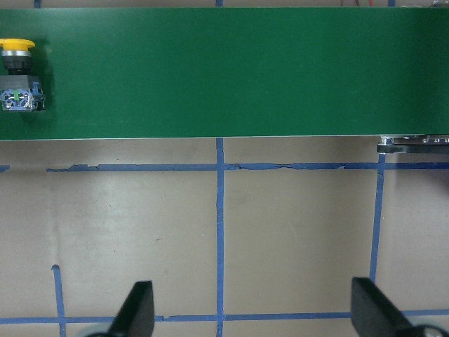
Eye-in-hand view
fingertips to the yellow-capped button near (22,45) under 50 centimetres? Format: JSON -> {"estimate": true}
